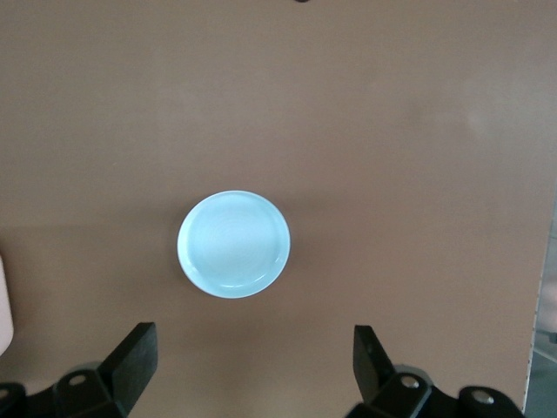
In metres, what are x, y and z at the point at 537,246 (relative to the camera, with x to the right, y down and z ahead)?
(0.539, 0.075, 0.700)

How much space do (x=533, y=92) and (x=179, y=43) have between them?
2.136 feet

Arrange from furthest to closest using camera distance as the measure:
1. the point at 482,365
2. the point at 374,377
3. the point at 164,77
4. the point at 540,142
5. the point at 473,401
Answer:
the point at 482,365 → the point at 540,142 → the point at 164,77 → the point at 374,377 → the point at 473,401

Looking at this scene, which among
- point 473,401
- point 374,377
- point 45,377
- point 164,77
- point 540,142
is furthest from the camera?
point 540,142

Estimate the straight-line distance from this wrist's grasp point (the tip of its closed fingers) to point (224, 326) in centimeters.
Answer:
46.9

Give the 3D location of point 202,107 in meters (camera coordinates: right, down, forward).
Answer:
(-0.124, -0.163, 0.533)

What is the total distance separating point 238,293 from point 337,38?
459mm

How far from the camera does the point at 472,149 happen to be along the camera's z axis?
0.634 m

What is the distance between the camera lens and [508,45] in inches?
24.14

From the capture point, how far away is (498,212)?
66.9 centimetres

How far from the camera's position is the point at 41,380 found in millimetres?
555

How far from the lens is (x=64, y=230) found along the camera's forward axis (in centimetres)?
52.4

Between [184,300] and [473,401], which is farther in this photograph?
[184,300]

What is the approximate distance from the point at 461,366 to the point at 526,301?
19.8 cm

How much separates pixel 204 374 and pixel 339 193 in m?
0.407

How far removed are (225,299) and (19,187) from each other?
36.4 centimetres

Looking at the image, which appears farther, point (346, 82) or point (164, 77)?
point (346, 82)

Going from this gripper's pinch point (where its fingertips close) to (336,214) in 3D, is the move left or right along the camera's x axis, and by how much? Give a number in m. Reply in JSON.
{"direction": "right", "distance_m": 0.110}

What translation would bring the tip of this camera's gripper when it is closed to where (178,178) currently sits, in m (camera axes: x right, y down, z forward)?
(-0.154, -0.112, 0.380)

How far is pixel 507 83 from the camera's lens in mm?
625

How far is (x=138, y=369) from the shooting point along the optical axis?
0.131m

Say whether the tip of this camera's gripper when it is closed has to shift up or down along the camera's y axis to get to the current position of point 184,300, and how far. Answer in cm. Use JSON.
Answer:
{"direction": "down", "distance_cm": 9.6}

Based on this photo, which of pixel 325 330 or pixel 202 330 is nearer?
pixel 202 330

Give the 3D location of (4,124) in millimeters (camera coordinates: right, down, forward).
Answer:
(-401, -125, 485)

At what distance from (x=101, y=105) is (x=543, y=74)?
31.08 inches

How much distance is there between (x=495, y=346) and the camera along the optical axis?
0.723 metres

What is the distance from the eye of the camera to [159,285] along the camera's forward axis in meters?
0.566
